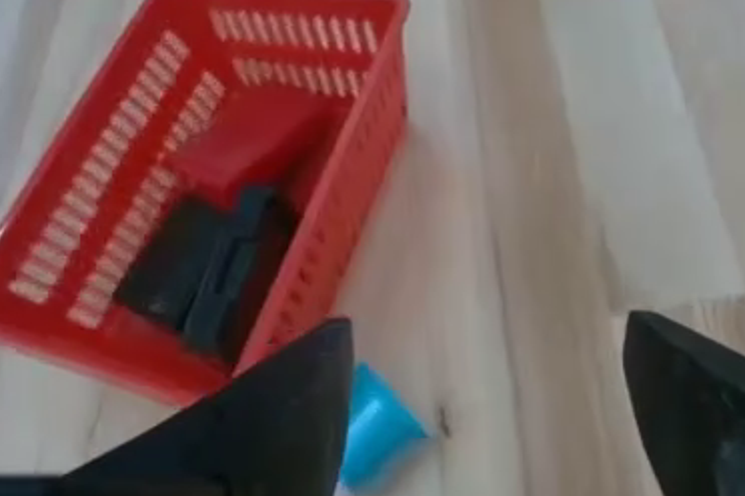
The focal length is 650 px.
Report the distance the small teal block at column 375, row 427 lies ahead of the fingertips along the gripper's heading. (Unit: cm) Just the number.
6.6
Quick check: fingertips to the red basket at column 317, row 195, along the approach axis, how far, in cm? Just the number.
9.2
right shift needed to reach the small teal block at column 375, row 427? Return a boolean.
False
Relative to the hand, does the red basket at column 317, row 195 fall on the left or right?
left
